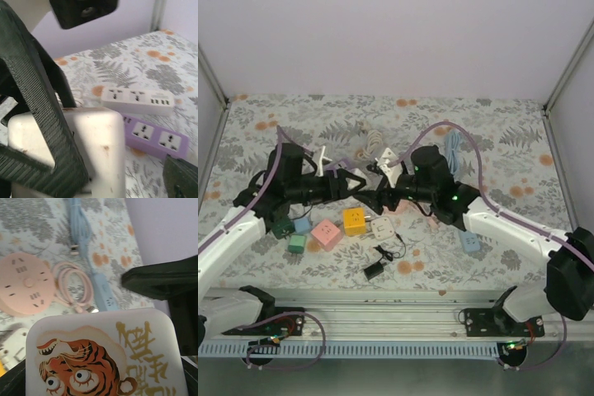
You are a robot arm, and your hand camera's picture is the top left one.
Question: In gripper-forward terms, how far away is the purple strip near (156, 136) from the tips?
Options: 381 mm | 119 mm | 683 mm | 213 mm
Answer: 213 mm

Question: Compute the distance from the fingertips to the white strip near (136, 99).
Options: 1603 mm | 563 mm | 950 mm | 334 mm
Answer: 334 mm

Question: Relative to my fingertips, how far to the side is the purple strip near (156, 136)?
Options: 119 mm to the left | 119 mm to the right
Answer: 119 mm to the right

